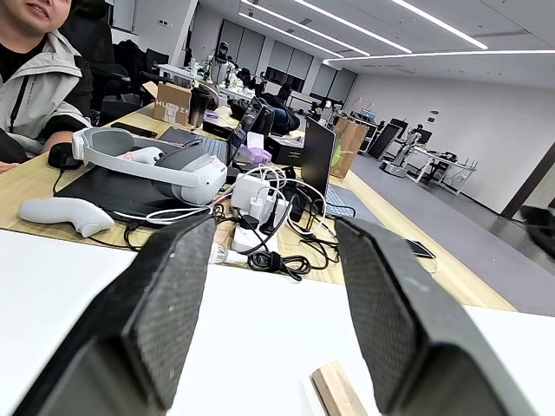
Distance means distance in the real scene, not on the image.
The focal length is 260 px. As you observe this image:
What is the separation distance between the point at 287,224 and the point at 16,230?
0.503 m

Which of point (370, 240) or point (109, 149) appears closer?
point (370, 240)

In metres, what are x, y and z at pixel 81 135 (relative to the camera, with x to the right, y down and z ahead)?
(-0.369, -0.150, 0.502)

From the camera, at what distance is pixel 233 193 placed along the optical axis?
0.591 meters

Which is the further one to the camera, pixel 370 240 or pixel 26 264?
pixel 26 264

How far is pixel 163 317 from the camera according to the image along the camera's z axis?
6.1 cm

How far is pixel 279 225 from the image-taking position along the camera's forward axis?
0.533m

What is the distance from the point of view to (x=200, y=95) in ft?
3.922

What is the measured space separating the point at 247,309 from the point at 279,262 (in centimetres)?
11.8

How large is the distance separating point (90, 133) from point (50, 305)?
364mm

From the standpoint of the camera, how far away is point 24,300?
0.293 meters

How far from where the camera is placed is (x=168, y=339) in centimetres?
6.4

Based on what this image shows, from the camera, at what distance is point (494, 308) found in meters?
0.637

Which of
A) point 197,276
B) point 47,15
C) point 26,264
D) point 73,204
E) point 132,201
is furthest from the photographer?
point 47,15

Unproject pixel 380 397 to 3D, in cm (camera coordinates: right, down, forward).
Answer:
(2.6, 4.6, 6.6)

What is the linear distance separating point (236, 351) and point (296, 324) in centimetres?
10.2

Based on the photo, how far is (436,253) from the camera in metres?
0.824

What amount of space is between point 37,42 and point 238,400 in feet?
3.043

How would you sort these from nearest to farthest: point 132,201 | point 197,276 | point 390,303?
1. point 390,303
2. point 197,276
3. point 132,201

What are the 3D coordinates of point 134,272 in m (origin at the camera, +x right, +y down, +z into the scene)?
(-0.033, 0.013, 0.061)

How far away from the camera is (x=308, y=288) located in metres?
0.469

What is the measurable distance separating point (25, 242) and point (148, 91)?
934mm

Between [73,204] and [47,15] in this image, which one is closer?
[73,204]
